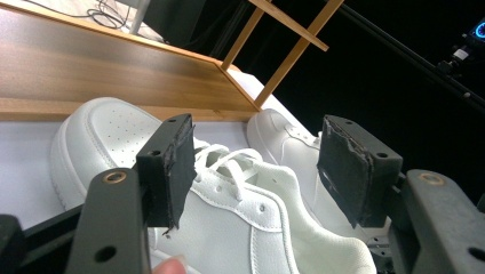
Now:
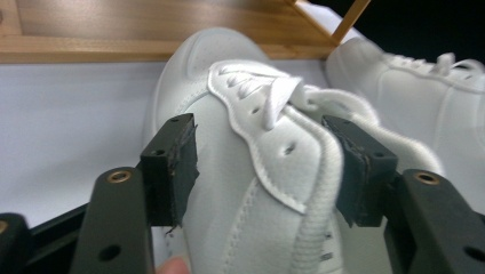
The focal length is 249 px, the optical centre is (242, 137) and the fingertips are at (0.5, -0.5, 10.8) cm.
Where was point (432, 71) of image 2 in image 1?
[314, 142]
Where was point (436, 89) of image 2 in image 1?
[316, 157]
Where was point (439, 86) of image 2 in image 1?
[318, 154]
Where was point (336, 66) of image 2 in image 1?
[254, 130]
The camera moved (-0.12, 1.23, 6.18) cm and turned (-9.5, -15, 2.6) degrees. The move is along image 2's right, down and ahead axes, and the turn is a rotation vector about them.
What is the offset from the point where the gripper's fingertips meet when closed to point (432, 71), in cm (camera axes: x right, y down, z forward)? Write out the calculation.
In image 1: (314, 142)
Lens distortion: small
With the camera's turn undone = (314, 142) rotated by (9.5, 15, -2.6) degrees = (393, 93)
Disparity in x = 393 - 432 = -39 px
Pixels from centre = 393 - 242 = 151 px
Depth = (focal length * move right - pixels from centre * move ahead) / disparity = (249 * (-0.12) - 151 * 6.18) / (-39) = (-29.88 - 933.18) / (-39) = -963.06 / (-39) = 24.7 cm
Right of the camera ≈ 19.1 cm
Down from the camera ≈ -6.6 cm
From the fingertips = (right, down, depth) - fingertips = (19.1, -6.6, 24.7) - (0.5, -0.5, 10.8) = (18.6, -6.1, 13.9) cm
Between the fingers? no
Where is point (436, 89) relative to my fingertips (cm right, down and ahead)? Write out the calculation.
In image 1: (316, 157)
Lens distortion: small
With the camera's turn undone = (316, 157) rotated by (9.5, 15, -2.6) degrees = (395, 110)
Disparity in x = 395 - 436 = -41 px
Pixels from centre = 395 - 242 = 153 px
Depth = (focal length * move right - pixels from centre * move ahead) / disparity = (249 * (-0.12) - 153 * 6.18) / (-41) = (-29.88 - 945.54) / (-41) = -975.42 / (-41) = 23.8 cm
Right of the camera ≈ 18.7 cm
Down from the camera ≈ -4.6 cm
From the fingertips = (right, down, depth) - fingertips = (18.7, -4.6, 23.8) - (0.5, -0.5, 10.8) = (18.2, -4.1, 13.0) cm
Between the fingers? no
